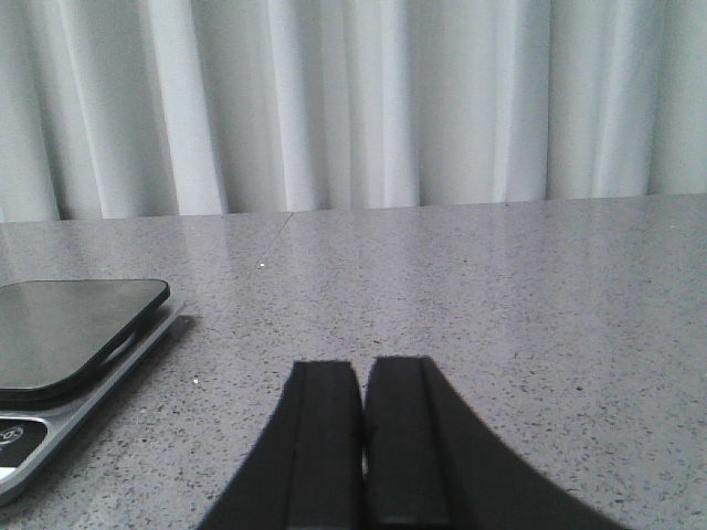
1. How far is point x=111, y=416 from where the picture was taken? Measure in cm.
30.7 cm.
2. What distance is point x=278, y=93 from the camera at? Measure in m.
0.683 m.
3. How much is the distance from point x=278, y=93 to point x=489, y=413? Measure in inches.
20.2 in.
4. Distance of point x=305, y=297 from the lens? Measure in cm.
44.6 cm.
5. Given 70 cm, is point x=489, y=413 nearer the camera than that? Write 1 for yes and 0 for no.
1
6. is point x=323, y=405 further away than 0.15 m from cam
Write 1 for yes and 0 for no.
0
